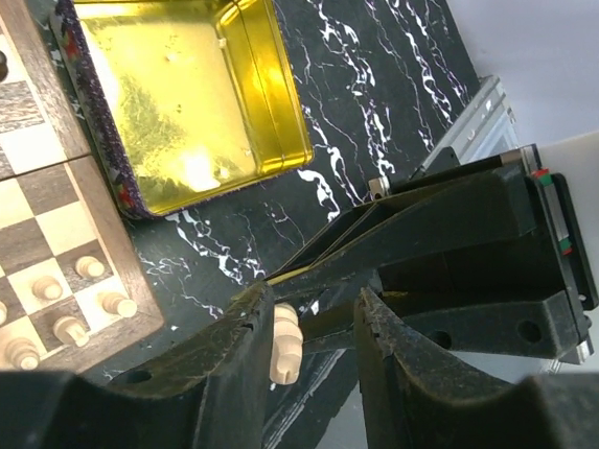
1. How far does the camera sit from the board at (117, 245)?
Approximately 345 mm.
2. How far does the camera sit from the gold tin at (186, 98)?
Approximately 404 mm.
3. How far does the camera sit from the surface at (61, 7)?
Approximately 313 mm.
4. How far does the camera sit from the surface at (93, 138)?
Approximately 351 mm.
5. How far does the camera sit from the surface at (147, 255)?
Approximately 384 mm.
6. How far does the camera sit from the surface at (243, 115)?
Approximately 440 mm.
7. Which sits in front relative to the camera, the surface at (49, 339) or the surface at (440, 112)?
The surface at (49, 339).
